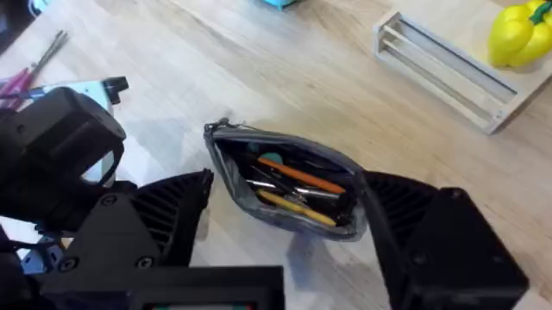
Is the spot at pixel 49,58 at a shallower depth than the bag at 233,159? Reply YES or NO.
NO
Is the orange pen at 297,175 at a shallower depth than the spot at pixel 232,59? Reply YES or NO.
YES
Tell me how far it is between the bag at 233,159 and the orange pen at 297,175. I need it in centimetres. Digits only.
8.1
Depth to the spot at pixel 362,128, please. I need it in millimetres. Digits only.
424
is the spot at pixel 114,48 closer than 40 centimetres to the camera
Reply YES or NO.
NO
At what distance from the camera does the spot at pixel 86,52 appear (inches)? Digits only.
24.8
